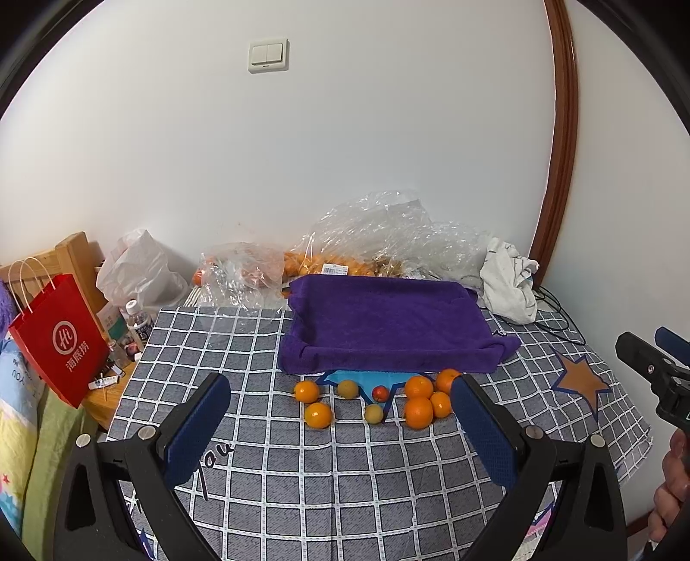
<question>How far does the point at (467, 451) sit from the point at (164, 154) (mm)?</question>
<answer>849 mm.</answer>
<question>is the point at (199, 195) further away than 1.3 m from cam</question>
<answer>No.</answer>
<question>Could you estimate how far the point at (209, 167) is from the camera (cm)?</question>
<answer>52.1 cm.</answer>
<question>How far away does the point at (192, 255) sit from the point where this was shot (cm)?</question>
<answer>64.2 cm.</answer>
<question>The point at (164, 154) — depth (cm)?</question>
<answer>48.2 cm.</answer>
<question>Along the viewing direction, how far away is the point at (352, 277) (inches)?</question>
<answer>21.1 in.</answer>
